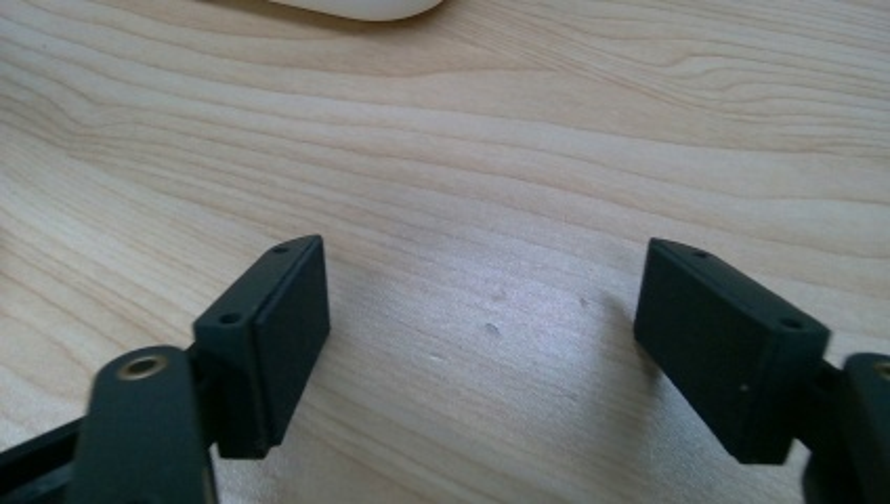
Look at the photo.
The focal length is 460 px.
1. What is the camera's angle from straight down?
27°
